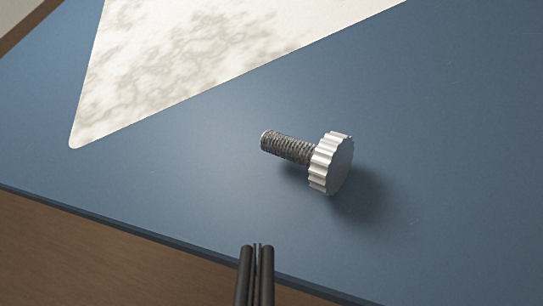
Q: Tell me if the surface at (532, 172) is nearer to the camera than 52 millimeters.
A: no
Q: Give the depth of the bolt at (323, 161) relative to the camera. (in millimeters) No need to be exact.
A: 122 millimeters
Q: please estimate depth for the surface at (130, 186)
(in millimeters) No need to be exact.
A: 189 millimeters
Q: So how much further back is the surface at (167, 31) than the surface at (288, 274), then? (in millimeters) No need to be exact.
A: 170 millimeters
